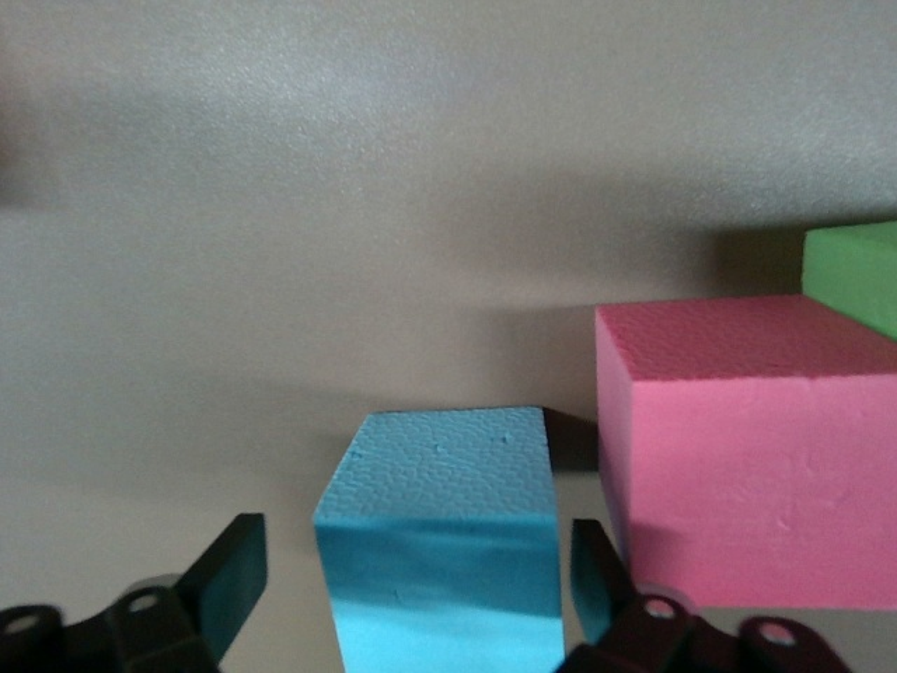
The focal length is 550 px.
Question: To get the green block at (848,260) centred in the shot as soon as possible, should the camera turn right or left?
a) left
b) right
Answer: b

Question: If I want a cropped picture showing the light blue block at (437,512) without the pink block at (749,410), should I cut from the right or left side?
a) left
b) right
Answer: b

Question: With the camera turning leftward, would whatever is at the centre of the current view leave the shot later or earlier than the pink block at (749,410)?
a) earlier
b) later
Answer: b

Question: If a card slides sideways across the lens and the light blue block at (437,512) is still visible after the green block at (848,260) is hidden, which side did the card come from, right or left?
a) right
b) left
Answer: a

